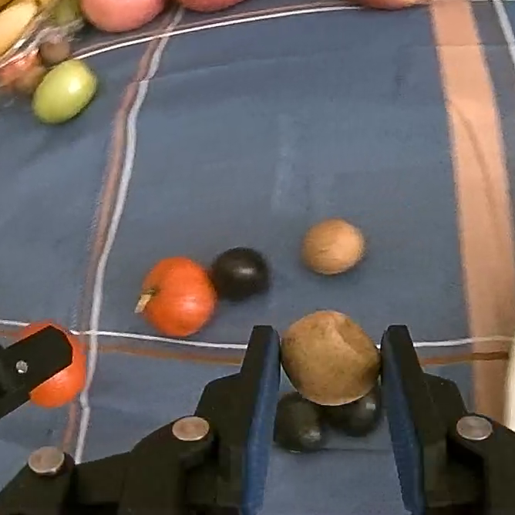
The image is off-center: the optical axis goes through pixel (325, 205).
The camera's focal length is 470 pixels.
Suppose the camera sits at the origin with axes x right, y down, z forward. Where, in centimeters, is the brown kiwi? (0.4, 1.2, 20.4)
